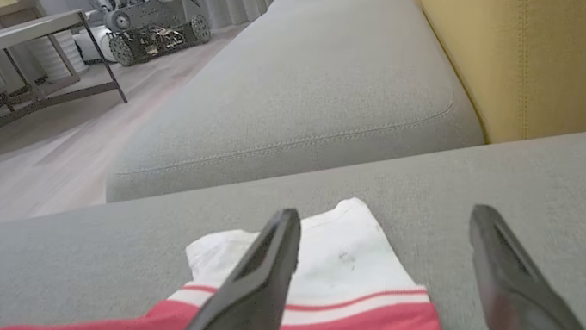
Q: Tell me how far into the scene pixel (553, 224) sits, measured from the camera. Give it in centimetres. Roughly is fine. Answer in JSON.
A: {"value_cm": 24}
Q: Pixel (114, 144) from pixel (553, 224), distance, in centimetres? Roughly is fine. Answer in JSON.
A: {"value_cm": 186}
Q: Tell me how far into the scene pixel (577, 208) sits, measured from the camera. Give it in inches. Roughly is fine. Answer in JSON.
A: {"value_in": 10}
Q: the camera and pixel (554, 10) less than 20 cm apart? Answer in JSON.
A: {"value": false}
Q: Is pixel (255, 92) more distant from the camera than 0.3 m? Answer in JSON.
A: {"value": true}
